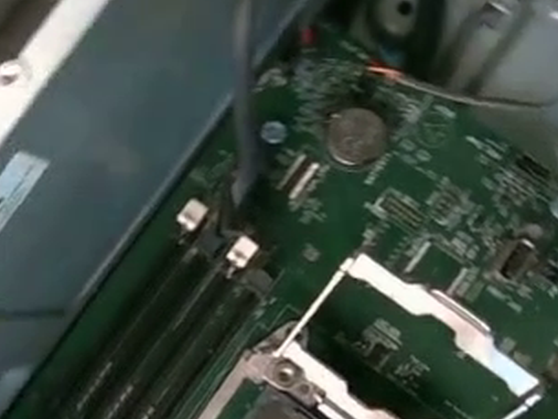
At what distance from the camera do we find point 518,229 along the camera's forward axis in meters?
0.248

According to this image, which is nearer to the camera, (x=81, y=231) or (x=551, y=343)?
(x=81, y=231)

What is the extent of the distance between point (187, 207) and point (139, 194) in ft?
0.052

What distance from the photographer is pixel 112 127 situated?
0.570 ft

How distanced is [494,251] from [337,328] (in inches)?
2.33

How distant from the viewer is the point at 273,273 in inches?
9.76

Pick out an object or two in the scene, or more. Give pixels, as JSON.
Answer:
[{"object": "cpu cover", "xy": [461, 330]}]

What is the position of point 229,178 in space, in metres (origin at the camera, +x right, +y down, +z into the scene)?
(-0.017, -0.010, 0.243)

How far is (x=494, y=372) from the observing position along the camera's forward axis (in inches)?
9.50

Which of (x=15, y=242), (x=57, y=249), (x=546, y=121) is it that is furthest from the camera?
(x=546, y=121)

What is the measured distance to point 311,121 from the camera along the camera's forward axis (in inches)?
10.03

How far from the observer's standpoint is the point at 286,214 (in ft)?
0.822

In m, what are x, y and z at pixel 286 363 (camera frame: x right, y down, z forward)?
(0.002, 0.050, 0.236)

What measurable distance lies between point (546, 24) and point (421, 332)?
0.407ft

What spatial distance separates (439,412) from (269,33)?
139 millimetres

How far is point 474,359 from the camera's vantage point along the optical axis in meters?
0.242

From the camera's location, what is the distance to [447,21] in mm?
275

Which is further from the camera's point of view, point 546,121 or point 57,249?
point 546,121
